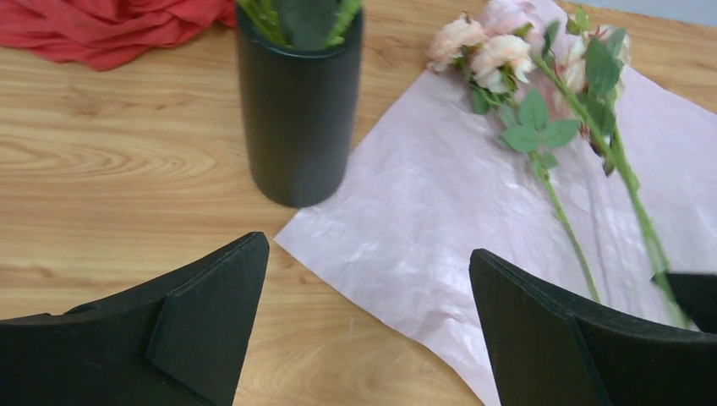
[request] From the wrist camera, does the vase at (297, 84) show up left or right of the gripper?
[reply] Left.
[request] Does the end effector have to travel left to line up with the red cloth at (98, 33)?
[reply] Yes.
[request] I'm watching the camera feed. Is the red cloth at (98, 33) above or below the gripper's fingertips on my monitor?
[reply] Above.
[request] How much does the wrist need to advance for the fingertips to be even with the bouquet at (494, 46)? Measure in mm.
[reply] About 334 mm.
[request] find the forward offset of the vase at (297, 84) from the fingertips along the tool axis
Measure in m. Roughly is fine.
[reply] About 0.10 m.
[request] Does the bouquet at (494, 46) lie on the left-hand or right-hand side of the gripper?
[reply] Right.
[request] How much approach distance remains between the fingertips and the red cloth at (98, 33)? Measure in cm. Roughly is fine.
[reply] About 27 cm.
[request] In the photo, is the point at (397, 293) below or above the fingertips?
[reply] Below.
